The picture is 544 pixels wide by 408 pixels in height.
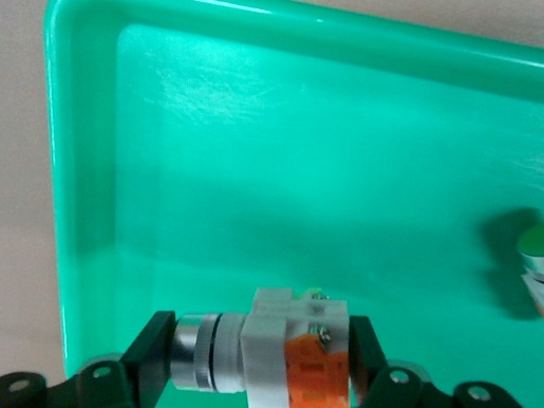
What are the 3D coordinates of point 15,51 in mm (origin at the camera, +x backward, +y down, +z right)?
(-203, -75, -126)

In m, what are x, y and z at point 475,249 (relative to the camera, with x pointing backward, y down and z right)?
(-0.204, 0.023, 0.104)

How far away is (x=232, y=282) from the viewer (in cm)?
23.7

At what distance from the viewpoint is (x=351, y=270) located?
22.1cm

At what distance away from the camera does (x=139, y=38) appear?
189 mm

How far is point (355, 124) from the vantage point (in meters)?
0.189

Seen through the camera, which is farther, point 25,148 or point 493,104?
point 25,148

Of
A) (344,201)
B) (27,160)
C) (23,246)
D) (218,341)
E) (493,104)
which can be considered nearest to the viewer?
(218,341)

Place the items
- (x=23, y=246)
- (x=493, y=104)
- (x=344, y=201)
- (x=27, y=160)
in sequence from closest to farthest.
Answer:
(x=493, y=104) < (x=344, y=201) < (x=27, y=160) < (x=23, y=246)

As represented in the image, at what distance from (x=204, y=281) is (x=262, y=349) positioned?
121mm

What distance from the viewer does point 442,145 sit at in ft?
0.610

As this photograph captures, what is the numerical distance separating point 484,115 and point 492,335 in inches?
4.90

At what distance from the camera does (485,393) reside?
0.101m

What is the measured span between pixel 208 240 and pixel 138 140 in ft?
0.212

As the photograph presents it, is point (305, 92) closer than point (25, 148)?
Yes

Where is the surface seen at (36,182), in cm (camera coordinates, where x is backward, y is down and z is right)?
(-23.2, -1.2, -13.1)

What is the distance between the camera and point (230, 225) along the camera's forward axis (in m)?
0.222

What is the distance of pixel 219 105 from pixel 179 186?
5.0 cm

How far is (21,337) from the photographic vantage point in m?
0.284

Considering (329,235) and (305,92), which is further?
(329,235)

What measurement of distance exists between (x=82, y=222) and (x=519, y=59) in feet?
0.699

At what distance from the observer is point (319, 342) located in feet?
0.409

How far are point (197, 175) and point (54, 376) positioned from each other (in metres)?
0.196
